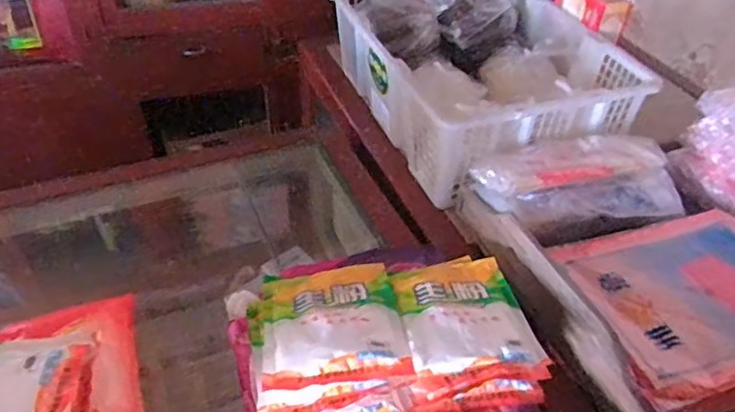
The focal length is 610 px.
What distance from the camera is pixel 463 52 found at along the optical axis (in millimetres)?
977

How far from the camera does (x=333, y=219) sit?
105.0cm

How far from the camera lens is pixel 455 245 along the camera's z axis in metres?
0.806

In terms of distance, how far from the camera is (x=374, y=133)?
98.7cm

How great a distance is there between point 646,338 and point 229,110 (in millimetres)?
1365

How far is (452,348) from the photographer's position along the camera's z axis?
1.860ft

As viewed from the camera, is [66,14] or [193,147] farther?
[193,147]

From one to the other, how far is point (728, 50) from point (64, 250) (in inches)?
76.72

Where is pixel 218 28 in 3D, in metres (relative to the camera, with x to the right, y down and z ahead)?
(-0.381, -0.456, 1.569)

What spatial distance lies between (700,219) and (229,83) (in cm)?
126.3

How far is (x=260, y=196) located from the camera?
1916mm

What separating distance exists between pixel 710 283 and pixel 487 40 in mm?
516

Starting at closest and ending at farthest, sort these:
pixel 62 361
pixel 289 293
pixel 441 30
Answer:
pixel 62 361 < pixel 289 293 < pixel 441 30

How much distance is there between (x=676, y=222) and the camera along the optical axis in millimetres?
747

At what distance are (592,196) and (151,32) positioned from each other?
1.222m

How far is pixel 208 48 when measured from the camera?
1.598 meters

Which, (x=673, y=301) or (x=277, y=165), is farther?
(x=277, y=165)

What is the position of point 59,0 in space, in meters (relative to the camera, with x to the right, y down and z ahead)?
(-0.716, -0.479, 1.436)

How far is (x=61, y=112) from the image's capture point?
5.377 ft

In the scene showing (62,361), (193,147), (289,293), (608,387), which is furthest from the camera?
(193,147)

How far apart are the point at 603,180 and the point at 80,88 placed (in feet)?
4.521

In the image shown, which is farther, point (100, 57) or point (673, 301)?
point (100, 57)

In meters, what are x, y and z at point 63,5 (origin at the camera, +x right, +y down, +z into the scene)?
(-0.711, -0.471, 1.444)
